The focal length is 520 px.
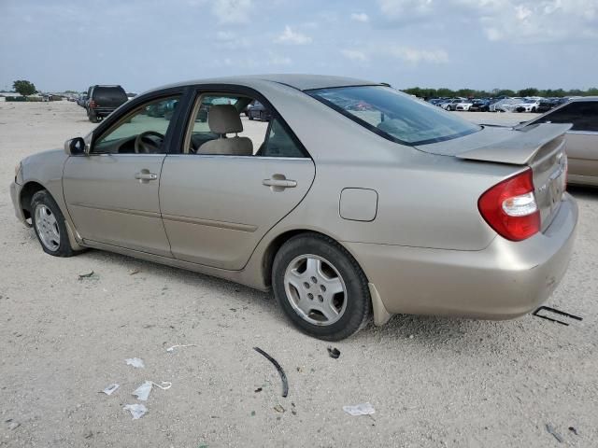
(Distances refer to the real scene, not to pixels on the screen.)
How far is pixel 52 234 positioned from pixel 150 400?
2.93m

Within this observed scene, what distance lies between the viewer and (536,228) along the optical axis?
2723 mm

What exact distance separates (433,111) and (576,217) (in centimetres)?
124

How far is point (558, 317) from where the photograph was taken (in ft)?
11.8

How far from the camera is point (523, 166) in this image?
8.71 feet

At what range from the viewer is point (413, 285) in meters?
2.84

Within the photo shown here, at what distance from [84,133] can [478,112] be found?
3587 cm

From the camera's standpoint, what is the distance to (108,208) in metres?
4.29

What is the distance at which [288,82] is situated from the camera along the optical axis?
358 cm

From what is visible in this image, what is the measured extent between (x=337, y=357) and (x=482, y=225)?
3.88 feet

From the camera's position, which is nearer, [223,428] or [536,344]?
[223,428]

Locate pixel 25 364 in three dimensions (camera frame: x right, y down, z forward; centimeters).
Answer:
(-163, 84, 312)

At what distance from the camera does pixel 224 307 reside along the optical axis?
12.7 feet

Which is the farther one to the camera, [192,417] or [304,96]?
[304,96]

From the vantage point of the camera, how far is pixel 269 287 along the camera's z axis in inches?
142

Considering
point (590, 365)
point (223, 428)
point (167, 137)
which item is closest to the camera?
point (223, 428)

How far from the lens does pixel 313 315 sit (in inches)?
132

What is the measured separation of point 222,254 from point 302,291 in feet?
2.24

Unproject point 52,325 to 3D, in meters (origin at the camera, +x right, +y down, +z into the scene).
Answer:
(-1.70, 0.70, 3.62)

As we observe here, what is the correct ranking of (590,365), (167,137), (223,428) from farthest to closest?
(167,137) > (590,365) > (223,428)

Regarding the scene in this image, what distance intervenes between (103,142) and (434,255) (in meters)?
3.05

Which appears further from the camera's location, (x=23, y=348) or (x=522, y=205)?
(x=23, y=348)

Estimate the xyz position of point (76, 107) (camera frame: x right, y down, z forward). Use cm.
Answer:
(-2255, -1177, 5303)
